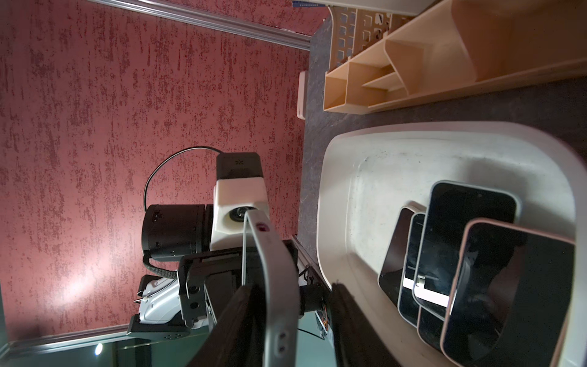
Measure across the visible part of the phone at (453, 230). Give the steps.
Real size: about 13.7 cm
Edge pixels: (414, 285), (485, 187)
Size in pixels = sqrt((485 - 414)^2 + (285 - 187)^2) = 121 px
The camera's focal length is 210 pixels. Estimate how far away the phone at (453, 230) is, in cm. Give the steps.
Depth = focal length * real size / size in pixels = 210 * 13.7 / 121 = 23.8 cm
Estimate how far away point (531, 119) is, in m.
0.197
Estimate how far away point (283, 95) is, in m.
0.804
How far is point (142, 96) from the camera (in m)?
0.677
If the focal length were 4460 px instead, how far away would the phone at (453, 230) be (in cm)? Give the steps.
Depth = focal length * real size / size in pixels = 4460 * 13.7 / 121 = 505.0 cm
